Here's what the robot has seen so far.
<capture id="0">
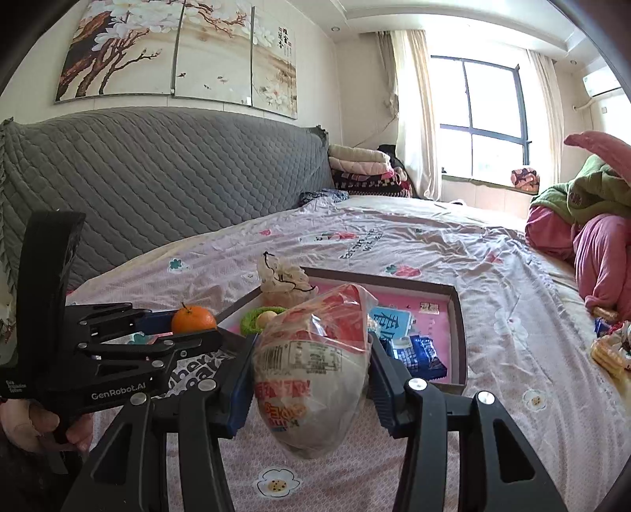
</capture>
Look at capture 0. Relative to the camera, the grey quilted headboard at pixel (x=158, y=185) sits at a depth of 67.6 centimetres.
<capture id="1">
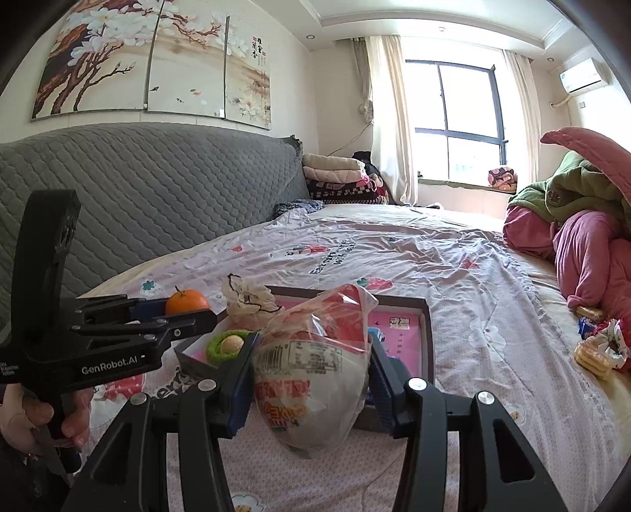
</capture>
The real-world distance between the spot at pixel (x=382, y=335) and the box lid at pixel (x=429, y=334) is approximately 6.8 centimetres.
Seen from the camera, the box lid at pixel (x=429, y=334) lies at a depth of 27.8 centimetres.
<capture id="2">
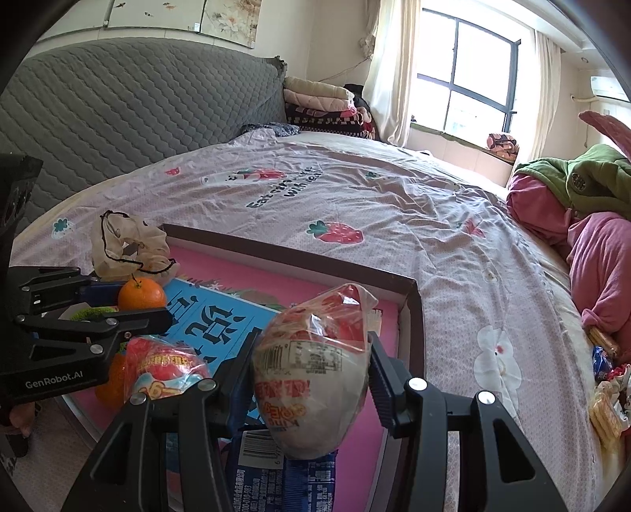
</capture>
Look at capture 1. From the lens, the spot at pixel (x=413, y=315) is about 35.7 centimetres away.
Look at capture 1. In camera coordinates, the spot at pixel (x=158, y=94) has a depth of 75.3 centimetres.
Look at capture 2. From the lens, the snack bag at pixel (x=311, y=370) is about 7.7 centimetres away.
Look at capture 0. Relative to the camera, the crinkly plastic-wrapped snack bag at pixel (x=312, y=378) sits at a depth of 7.6 centimetres.
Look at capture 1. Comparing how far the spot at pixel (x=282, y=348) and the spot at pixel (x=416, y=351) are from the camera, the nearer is the spot at pixel (x=282, y=348).
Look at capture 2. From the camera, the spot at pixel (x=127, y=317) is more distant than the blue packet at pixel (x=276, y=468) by 2.8 centimetres.
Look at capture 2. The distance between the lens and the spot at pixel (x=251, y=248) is 24.1 centimetres.
